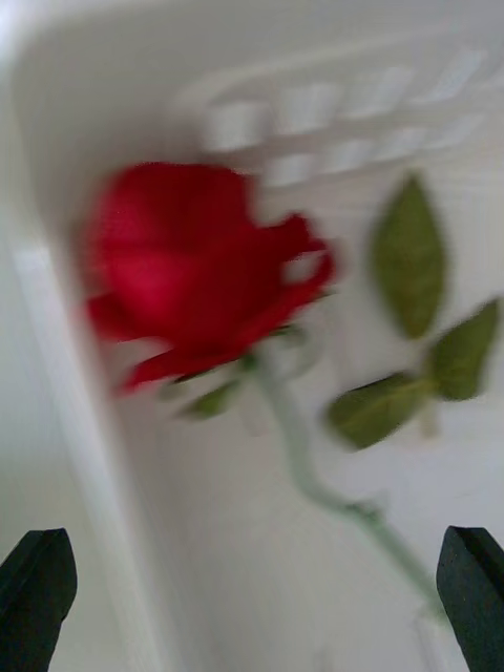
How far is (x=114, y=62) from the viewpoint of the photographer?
4.03 inches

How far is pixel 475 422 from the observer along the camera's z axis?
0.660 ft

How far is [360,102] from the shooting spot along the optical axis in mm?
145

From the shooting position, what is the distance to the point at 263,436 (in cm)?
19.5

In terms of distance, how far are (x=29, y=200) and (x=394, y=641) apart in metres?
0.25

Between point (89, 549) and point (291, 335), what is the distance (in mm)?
142

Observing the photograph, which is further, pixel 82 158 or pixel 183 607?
pixel 183 607

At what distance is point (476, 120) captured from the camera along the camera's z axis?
0.17 metres

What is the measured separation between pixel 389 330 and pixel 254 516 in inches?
4.31

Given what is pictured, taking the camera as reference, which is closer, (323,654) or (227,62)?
(227,62)

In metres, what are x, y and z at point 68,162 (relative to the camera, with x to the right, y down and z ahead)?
(-0.057, -0.056, 0.132)

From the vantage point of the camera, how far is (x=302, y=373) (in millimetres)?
198

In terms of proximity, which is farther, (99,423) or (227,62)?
(99,423)

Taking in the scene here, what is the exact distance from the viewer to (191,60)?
0.356 ft

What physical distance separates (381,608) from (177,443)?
0.413 ft

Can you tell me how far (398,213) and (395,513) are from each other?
5.68 inches

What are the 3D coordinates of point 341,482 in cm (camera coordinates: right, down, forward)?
(4.5, 6.9, 19.7)

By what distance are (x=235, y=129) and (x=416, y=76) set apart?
0.06 m

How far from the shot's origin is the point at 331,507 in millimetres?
196

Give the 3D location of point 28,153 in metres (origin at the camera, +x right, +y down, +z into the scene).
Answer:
(-0.066, -0.056, 0.124)

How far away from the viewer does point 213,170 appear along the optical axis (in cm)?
14.4
